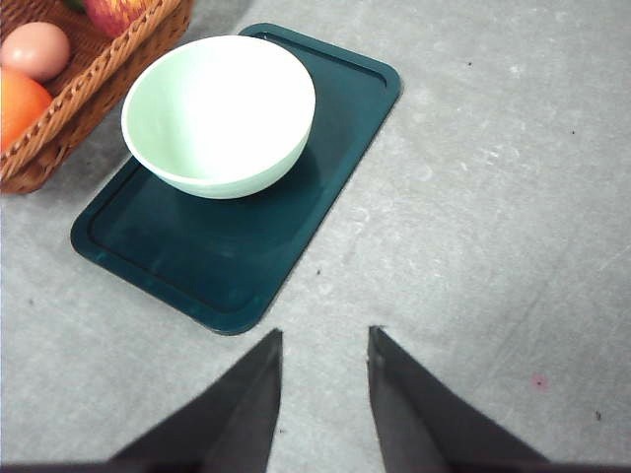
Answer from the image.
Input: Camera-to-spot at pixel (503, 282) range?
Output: Around 12.2 inches.
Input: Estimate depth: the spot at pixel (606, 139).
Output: Around 14.2 inches.
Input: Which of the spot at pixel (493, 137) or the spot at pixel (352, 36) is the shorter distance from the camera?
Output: The spot at pixel (493, 137).
